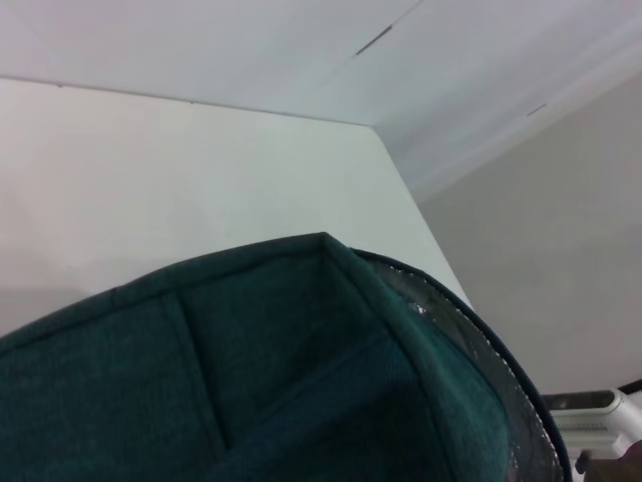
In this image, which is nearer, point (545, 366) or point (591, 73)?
point (591, 73)

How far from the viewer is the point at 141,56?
0.451m

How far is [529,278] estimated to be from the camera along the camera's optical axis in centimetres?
161.9

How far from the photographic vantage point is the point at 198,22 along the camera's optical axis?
17.37 inches

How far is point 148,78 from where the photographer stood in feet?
1.580

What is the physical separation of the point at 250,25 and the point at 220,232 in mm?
163

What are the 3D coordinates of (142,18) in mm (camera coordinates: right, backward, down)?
(-114, -410, -150)

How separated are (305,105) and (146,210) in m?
0.292

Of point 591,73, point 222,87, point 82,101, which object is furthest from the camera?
point 591,73

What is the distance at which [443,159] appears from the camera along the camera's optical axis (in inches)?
51.11

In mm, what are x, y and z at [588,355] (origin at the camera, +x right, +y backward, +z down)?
(706, -1592, 289)

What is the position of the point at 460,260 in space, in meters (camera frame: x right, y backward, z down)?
(0.405, -1.693, 0.046)

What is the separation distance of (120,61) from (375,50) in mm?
277

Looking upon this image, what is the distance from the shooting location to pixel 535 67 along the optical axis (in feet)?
3.095

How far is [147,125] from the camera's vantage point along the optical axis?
19.21 inches

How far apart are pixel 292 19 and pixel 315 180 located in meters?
0.201

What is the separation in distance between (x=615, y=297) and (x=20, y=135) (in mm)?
1491

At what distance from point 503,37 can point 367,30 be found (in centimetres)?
25.7

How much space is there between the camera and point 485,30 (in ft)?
2.304

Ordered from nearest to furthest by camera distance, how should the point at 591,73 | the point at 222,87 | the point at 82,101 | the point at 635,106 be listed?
the point at 82,101
the point at 222,87
the point at 591,73
the point at 635,106

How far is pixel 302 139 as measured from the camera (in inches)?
26.92

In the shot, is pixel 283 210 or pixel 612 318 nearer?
pixel 283 210
